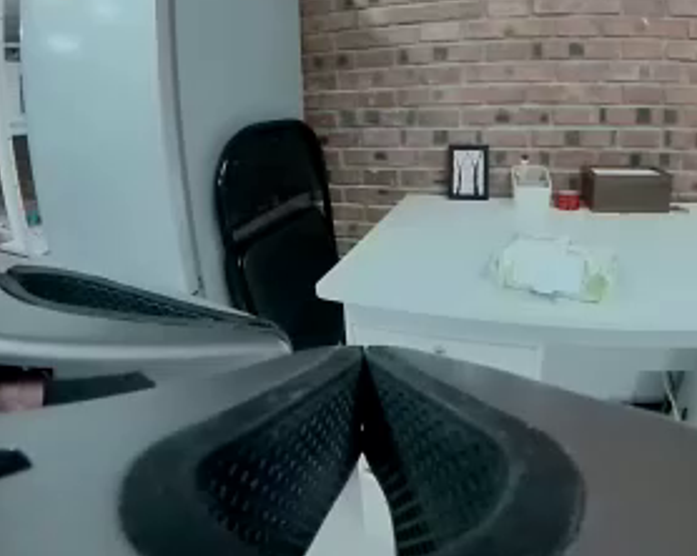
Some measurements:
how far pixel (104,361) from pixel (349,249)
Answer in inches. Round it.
Roughly 45 inches.
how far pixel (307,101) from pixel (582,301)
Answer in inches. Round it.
Roughly 37 inches.
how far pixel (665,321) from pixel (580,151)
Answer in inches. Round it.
Roughly 24 inches.
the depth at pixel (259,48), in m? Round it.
I'd estimate 0.75 metres.
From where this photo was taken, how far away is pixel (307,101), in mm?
The depth is 1058 millimetres.
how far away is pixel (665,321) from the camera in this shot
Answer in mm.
421 millimetres.
